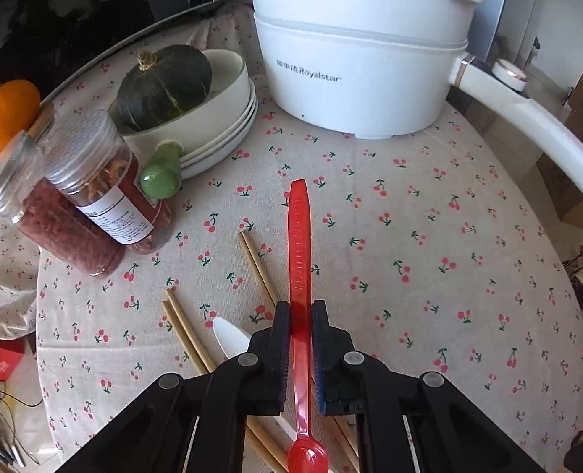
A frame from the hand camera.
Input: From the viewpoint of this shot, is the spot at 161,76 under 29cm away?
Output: Yes
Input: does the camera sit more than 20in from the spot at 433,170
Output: No
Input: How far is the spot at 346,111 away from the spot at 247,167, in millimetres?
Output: Estimated: 108mm.
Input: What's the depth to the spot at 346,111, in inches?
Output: About 8.4in from the camera.
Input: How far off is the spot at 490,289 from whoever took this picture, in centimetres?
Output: 16.8cm from the camera.
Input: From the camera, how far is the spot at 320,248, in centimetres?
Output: Around 19.8cm.
